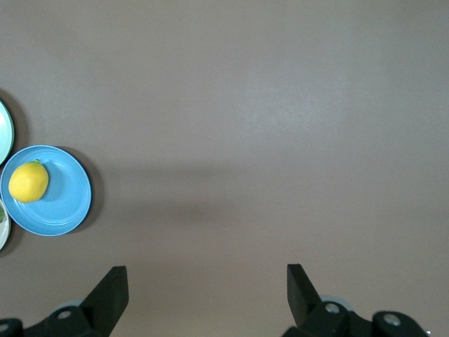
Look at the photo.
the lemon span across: 8.0 centimeters.
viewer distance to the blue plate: 58.8 centimeters.
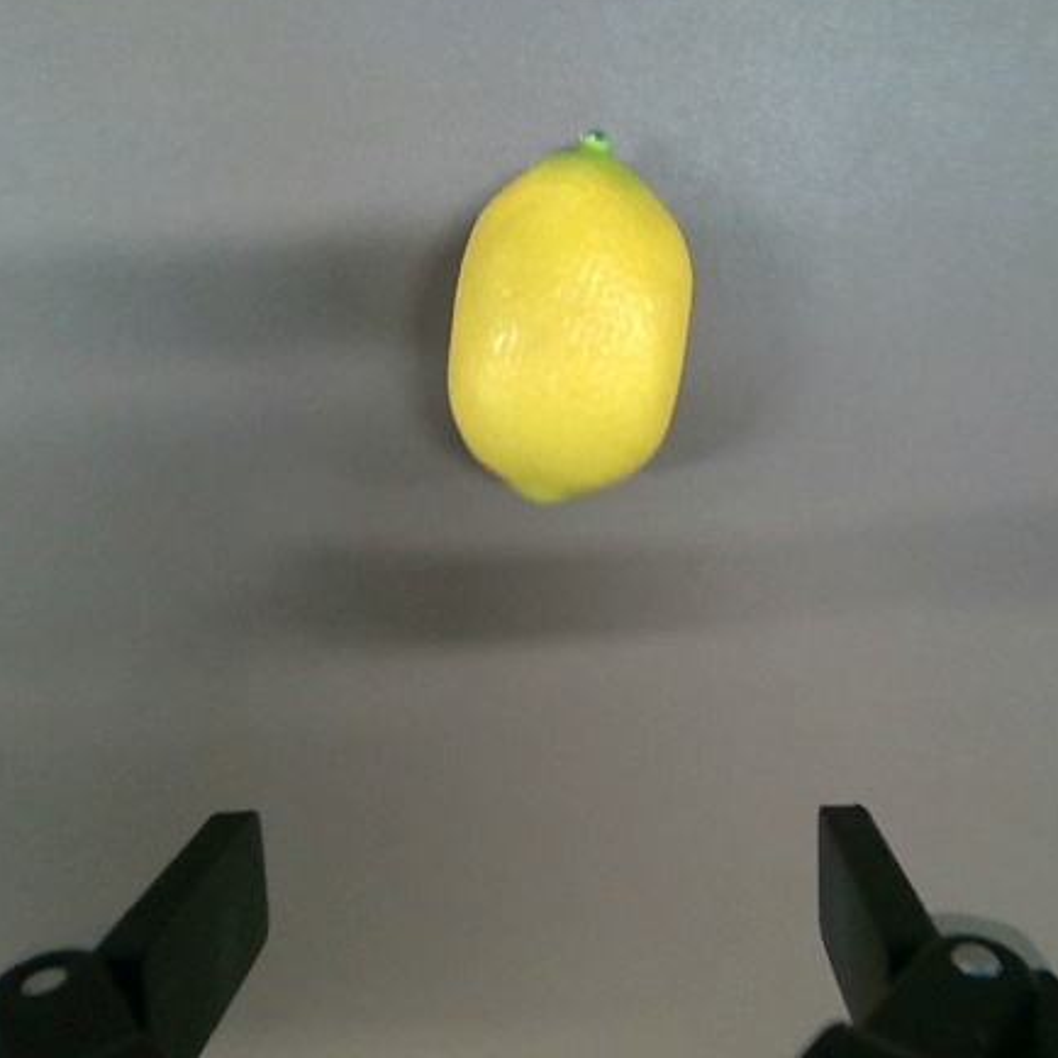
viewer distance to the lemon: 21.2 centimeters.
